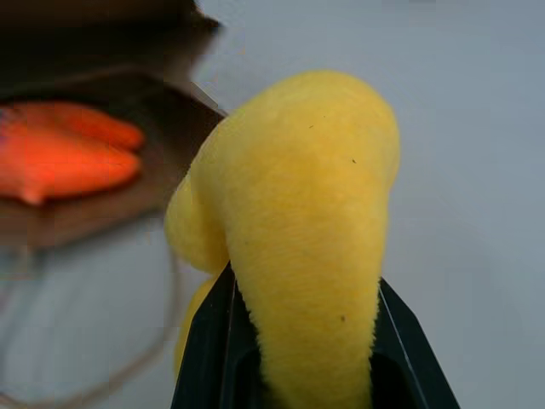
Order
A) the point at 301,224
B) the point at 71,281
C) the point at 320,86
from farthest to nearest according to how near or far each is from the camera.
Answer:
the point at 71,281
the point at 320,86
the point at 301,224

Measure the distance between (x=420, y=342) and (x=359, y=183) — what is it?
0.031 metres

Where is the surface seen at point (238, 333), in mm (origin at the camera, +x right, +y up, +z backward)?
(-5, -23, -61)

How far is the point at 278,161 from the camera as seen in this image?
64 millimetres

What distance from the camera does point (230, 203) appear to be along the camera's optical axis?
0.070m

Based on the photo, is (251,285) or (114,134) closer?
(251,285)

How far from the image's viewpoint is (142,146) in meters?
0.264

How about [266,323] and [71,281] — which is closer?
[266,323]

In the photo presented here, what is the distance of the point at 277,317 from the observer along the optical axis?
0.193 feet

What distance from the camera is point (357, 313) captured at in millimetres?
58

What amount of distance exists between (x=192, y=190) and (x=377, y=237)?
0.191 feet

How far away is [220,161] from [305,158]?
0.93 inches

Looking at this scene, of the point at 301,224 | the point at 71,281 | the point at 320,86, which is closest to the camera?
the point at 301,224

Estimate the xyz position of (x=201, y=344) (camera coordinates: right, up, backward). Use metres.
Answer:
(-0.012, -0.025, -0.060)

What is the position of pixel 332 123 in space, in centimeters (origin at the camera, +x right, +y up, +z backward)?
(1.4, 1.7, -7.1)

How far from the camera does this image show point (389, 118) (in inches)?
3.71

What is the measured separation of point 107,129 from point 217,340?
0.232 metres

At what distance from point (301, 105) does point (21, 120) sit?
21.8cm

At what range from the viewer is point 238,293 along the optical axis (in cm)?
6.8

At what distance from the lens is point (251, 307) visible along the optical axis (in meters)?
0.064

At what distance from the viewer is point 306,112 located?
0.072 m

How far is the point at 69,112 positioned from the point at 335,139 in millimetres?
235

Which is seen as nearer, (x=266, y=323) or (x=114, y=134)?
(x=266, y=323)
